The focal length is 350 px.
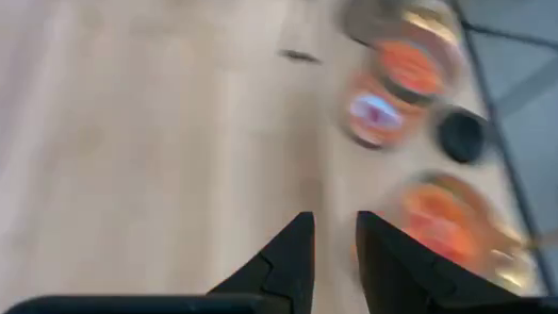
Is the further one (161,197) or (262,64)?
(262,64)

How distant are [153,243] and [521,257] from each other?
376mm

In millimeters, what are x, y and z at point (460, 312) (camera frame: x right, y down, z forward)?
(26, 22, 47)

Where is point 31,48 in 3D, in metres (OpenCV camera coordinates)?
(-0.316, -0.139, 0.465)

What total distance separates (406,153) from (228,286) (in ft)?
1.01

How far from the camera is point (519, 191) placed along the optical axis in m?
1.64

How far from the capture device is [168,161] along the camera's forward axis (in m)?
0.44

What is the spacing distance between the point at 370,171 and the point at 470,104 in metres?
0.17

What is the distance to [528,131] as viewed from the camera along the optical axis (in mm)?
1851

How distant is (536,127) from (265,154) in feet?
6.76

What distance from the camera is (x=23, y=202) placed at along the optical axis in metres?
0.38

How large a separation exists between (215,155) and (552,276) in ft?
5.69

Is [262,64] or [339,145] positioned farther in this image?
[262,64]

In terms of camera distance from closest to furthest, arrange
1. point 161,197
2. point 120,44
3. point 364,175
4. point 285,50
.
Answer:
point 364,175 < point 161,197 < point 120,44 < point 285,50

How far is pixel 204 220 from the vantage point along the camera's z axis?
41.3 cm

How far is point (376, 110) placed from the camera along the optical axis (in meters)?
0.28

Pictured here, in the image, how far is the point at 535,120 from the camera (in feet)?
6.25

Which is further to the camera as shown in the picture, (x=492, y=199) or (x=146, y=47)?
(x=146, y=47)

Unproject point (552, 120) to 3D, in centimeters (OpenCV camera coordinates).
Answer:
(161.6, -21.6, 193.8)

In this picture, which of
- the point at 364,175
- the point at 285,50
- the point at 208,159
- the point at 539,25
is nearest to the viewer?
the point at 364,175

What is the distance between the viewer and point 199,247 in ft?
1.31

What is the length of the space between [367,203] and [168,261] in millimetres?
229

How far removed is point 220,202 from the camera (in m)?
0.43
